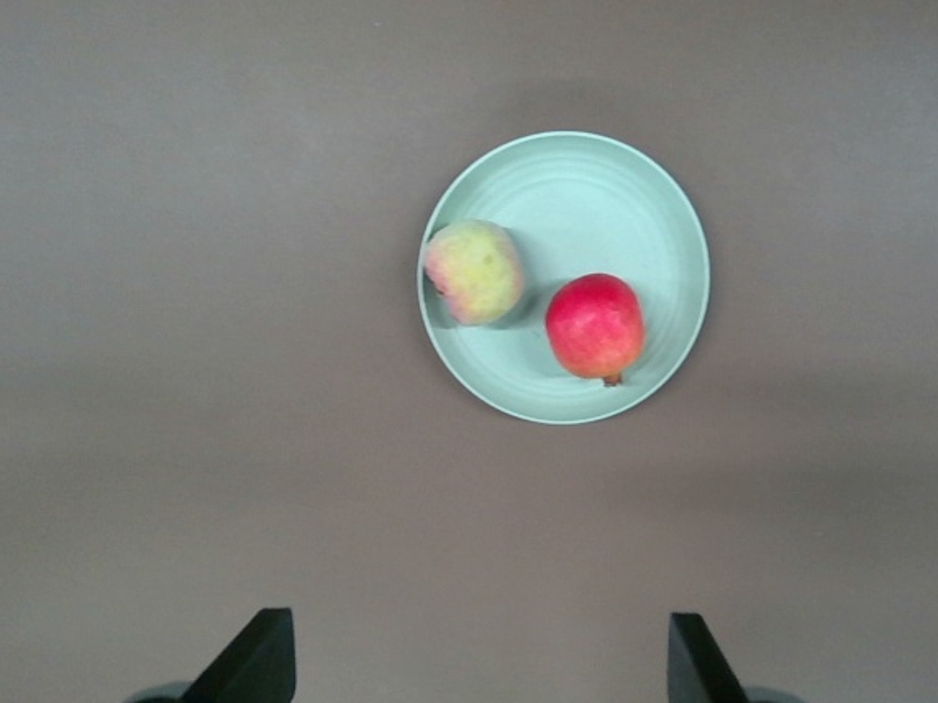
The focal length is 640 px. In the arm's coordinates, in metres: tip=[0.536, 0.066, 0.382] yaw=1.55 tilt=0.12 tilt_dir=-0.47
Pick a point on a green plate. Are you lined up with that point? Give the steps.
Green plate: pixel (574, 189)
Going straight down, the gripper lands at: (535, 365)
Gap right in the picture ≈ 0.032 m
Gap up in the picture ≈ 0.141 m
Picture right, in the arm's axes = (cos(yaw), sin(yaw)) = (cos(1.55), sin(1.55)) = (0.021, 1.000)
Picture up, in the arm's axes = (-sin(yaw), cos(yaw)) = (-1.000, 0.021)
Move = gap right × picture right + gap up × picture up = 0.032 × (0.021, 1.000) + 0.141 × (-1.000, 0.021) = (-0.140, 0.035) m
Target = tip + move = (0.536, 0.066) + (-0.140, 0.035) = (0.396, 0.101) m
Length of the move = √((-0.140)² + 0.035²) = 0.144 m
Lined up (within 0.02 m)? 0.144 ≥ 0.02, so no
